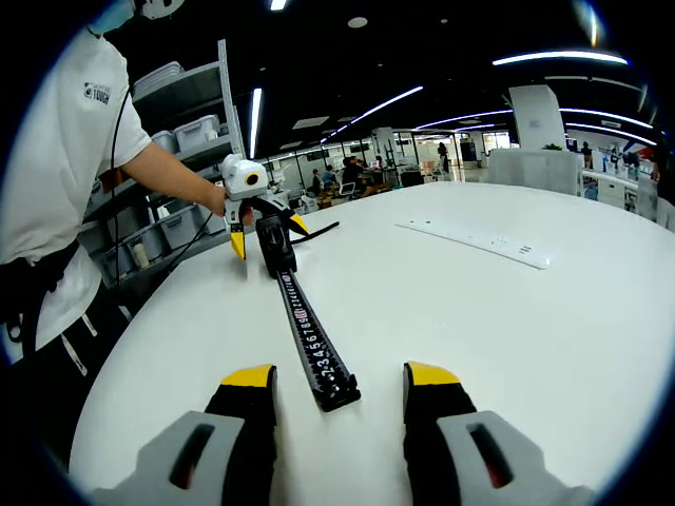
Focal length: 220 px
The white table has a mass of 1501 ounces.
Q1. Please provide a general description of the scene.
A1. A white table in a large indoor workspace holds an extended black tape measure and a long, thin white object. A person in a white shirt holds a white gripper with yellow-tipped fingers at the tape measure, while the jaws of another gripper appear in the foreground. Shelves with bins stand to the left, and people and office furniture are visible in the background beneath linear ceiling lights.

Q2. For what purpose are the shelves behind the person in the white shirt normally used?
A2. Storing bins and other items

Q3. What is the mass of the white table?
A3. 1501 ounces

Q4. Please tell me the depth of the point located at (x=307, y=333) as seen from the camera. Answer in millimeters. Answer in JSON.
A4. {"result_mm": 171}

